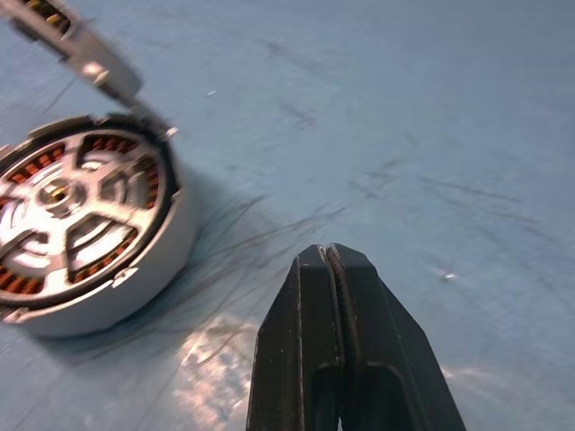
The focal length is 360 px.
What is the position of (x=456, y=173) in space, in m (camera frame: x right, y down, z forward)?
(0.088, -0.022, 0.179)

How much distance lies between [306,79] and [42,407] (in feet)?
0.725

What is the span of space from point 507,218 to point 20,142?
0.280 metres

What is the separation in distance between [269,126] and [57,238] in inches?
5.00

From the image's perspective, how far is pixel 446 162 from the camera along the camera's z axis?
7.24 inches

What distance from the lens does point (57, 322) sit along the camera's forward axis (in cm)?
12.5

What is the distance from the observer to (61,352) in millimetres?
148

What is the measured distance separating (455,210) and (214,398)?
0.441 ft

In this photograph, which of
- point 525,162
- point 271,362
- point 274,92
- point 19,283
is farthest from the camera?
point 274,92

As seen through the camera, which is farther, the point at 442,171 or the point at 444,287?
the point at 442,171

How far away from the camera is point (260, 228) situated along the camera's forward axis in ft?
0.567

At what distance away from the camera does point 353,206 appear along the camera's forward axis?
175 mm

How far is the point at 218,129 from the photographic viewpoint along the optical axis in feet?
0.702

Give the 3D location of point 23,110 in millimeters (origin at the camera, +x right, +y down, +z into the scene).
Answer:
(-177, -72, 238)

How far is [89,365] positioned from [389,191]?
0.512 ft

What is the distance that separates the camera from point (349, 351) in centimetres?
6.2

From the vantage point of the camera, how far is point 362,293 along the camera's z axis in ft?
0.232

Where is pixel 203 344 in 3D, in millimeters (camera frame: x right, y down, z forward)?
(-33, 52, 144)

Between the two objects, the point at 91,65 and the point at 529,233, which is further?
the point at 529,233

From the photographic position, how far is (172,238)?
0.137 metres

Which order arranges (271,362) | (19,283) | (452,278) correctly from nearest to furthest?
1. (271,362)
2. (19,283)
3. (452,278)

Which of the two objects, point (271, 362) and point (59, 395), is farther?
point (59, 395)

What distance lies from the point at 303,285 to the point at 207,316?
0.289 feet
